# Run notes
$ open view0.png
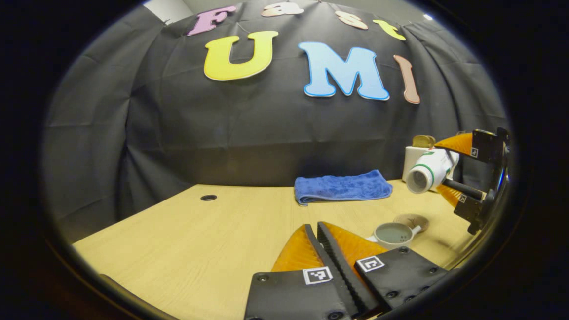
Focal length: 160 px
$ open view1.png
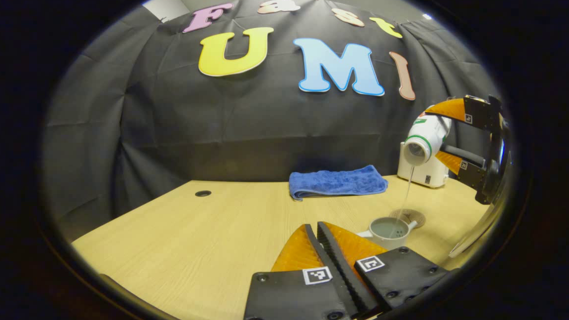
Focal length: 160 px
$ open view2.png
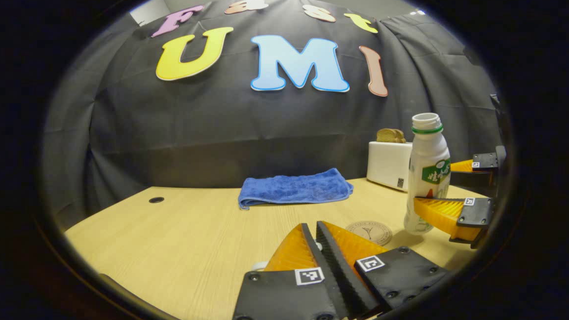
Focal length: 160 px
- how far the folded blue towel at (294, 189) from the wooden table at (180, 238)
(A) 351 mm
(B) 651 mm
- (A) 351 mm
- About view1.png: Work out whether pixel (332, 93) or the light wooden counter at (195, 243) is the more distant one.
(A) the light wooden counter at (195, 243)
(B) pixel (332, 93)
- (B) pixel (332, 93)
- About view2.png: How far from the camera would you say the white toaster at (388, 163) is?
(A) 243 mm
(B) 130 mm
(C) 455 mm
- (C) 455 mm
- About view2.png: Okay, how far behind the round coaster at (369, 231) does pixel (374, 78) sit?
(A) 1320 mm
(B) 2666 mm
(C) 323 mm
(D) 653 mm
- (C) 323 mm
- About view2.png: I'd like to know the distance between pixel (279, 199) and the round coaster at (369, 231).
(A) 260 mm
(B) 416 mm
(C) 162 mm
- (A) 260 mm
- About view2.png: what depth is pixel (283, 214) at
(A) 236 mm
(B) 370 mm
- (B) 370 mm
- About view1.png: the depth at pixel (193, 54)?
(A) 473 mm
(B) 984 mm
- (A) 473 mm
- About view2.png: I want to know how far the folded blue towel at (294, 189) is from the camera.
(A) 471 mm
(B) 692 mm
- (A) 471 mm
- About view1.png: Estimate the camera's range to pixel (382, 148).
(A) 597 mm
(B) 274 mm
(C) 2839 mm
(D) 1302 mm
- (A) 597 mm
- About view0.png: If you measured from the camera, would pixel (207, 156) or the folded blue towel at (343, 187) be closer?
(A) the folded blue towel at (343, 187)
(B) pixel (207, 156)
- (A) the folded blue towel at (343, 187)
